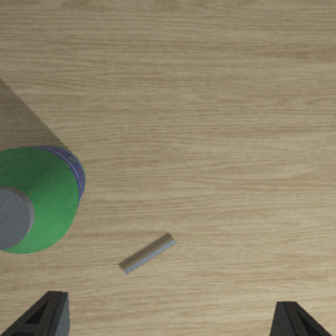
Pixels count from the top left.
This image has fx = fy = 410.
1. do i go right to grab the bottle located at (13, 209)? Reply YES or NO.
NO.
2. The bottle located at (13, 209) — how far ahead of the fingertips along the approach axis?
5.7 centimeters.
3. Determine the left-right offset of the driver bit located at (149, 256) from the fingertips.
1.8 centimeters to the left.
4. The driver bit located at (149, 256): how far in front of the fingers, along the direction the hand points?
22.1 centimeters.
